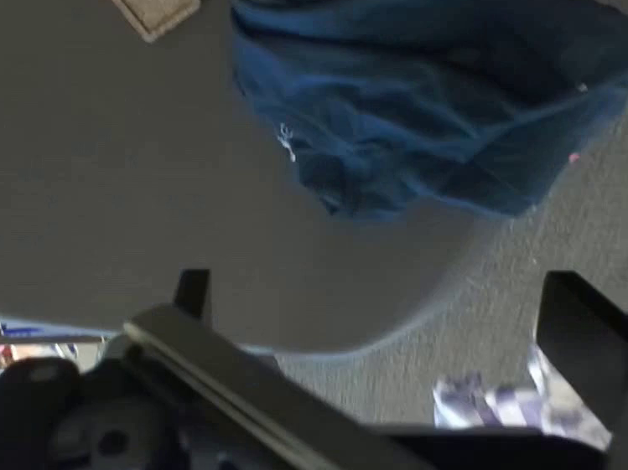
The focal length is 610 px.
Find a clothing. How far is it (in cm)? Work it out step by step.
Location: (436, 70)
Edge pixels: (232, 16), (586, 141)
Size in the image = sqrt((586 - 232)**2 + (141 - 16)**2) = 375 px
Real size ~ 25.7 cm
Depth = focal length * real size / size in the image = 610 * 25.7 / 375 = 41.8 cm
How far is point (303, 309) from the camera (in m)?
0.574
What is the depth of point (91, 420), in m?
0.104
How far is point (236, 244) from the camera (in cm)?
53.9
